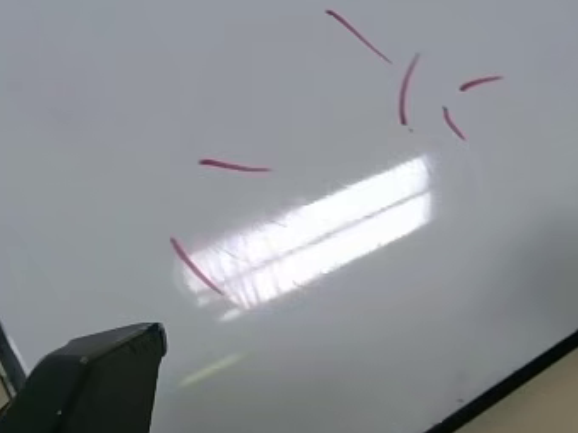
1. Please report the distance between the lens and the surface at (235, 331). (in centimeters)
17.2 cm
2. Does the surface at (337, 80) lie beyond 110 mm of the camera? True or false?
true
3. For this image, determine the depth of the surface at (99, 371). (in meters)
0.077 m
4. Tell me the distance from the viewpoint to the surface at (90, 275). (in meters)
0.166 m
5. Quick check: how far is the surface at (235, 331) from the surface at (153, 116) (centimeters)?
6.2 cm
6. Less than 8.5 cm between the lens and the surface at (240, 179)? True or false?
false
